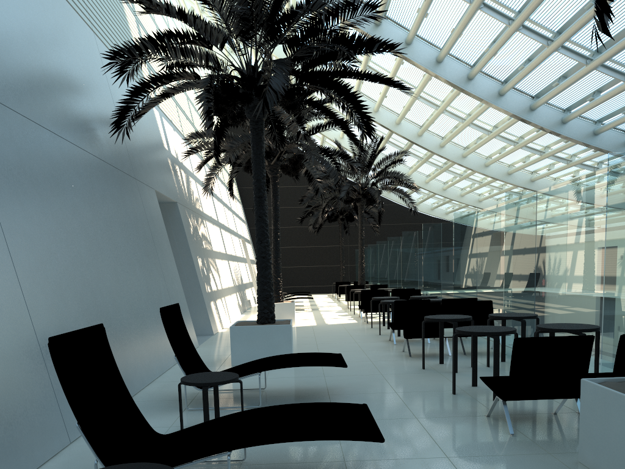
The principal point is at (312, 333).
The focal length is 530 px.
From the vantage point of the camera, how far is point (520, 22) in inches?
437

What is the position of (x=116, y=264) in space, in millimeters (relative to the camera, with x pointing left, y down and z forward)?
(2692, -955, 7322)

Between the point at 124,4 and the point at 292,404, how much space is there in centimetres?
1240

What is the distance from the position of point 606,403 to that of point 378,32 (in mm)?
13585

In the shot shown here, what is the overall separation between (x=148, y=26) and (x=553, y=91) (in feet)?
36.2

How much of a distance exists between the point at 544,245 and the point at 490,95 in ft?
26.8

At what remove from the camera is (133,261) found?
8.09 metres

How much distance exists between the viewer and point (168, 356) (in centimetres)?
864

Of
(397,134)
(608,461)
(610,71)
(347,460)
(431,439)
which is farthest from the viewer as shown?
(397,134)

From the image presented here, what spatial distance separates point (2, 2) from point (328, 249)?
92.0 feet

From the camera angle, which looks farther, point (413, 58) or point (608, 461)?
point (413, 58)

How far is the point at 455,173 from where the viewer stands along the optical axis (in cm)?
2374

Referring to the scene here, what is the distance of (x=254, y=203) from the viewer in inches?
352

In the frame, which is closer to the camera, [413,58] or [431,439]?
[431,439]

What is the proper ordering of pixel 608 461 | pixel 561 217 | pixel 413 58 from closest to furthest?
pixel 608 461 < pixel 561 217 < pixel 413 58

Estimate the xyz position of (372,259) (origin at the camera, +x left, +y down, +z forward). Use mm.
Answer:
(-2872, -3550, 25421)

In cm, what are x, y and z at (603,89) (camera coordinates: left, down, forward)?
(-709, -595, 1297)

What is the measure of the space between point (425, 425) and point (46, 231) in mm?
4279

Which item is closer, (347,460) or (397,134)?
(347,460)

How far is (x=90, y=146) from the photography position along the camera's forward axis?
7.45m

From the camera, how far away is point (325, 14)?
309 inches

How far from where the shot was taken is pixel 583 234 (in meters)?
7.09

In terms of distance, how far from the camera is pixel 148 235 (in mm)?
9339
